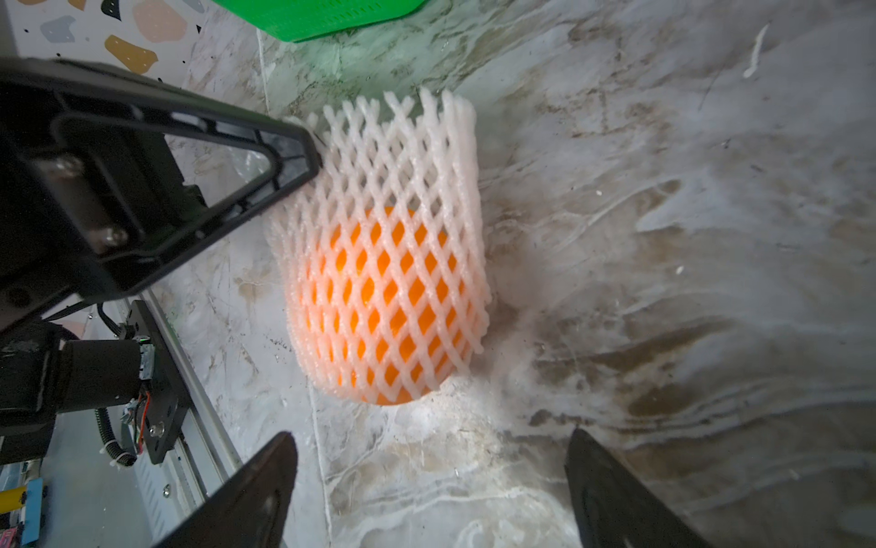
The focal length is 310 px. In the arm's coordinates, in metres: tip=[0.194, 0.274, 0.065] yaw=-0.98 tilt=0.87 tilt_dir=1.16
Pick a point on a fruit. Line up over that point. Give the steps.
Fruit: pixel (384, 284)
Where the gripper would land: (496, 419)
Error right in the image ≈ -0.017 m
Error up in the image ≈ 0.049 m
Image right, in the arm's axes = (cos(yaw), sin(yaw)) = (cos(-0.98), sin(-0.98)) = (0.557, -0.830)
Image up, in the arm's axes = (-sin(yaw), cos(yaw)) = (0.830, 0.557)
Move = error right × image right + error up × image up = -0.017 × (0.557, -0.830) + 0.049 × (0.830, 0.557) = (0.031, 0.041) m
Goal = tip + move = (0.194, 0.274) + (0.031, 0.041) = (0.225, 0.315) m
Length of the move = √(0.031² + 0.041²) = 0.051 m
Lined up before the move (within 0.02 m)? 0.051 ≥ 0.02, so no
